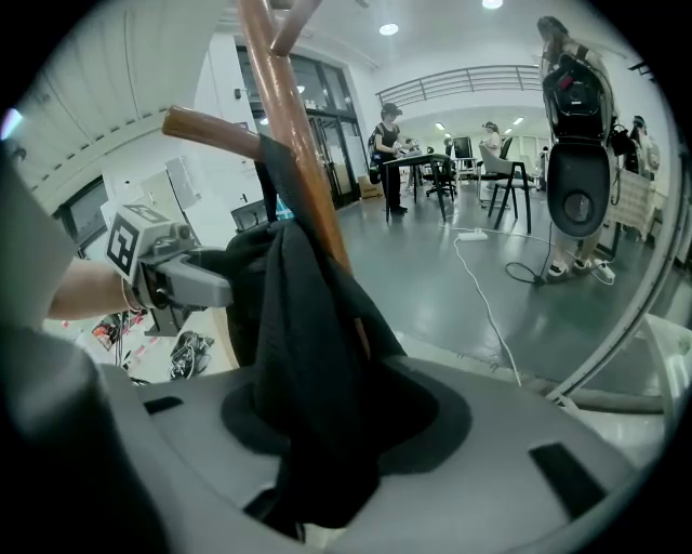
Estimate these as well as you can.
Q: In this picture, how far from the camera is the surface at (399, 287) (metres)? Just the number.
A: 0.93
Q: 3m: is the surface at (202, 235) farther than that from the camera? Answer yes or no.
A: no
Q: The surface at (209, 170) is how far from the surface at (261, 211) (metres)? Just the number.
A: 0.99
